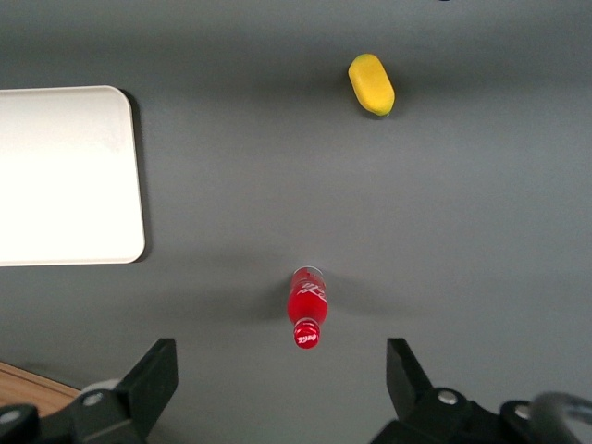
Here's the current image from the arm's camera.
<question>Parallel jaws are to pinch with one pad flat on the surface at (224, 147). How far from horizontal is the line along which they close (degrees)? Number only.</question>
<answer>90</answer>
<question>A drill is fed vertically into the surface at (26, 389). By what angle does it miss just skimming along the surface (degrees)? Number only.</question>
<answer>22</answer>
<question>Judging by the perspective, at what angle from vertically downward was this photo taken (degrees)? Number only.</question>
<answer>9</answer>
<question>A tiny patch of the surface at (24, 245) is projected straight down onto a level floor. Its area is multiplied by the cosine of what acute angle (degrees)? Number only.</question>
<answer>0</answer>
